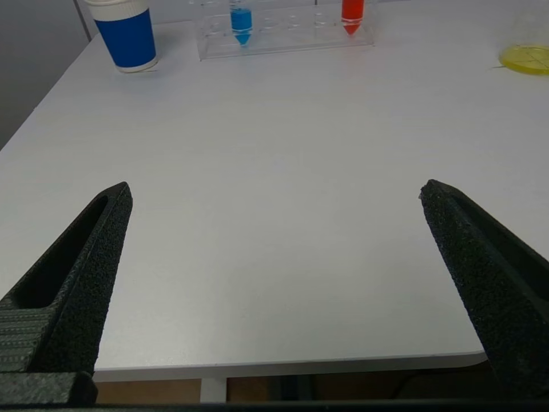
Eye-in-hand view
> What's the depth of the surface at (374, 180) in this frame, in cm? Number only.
31.5
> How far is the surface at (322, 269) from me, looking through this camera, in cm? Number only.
25.4
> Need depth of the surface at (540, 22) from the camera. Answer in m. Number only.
0.507
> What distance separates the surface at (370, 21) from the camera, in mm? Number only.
502
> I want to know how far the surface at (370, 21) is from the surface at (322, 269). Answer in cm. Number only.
39.5
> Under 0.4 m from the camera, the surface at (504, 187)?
yes
